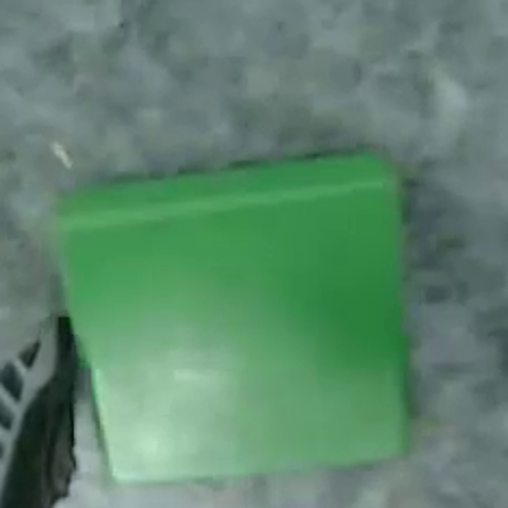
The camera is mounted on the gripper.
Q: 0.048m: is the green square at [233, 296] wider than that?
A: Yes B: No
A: B
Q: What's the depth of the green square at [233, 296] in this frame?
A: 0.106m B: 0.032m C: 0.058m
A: A
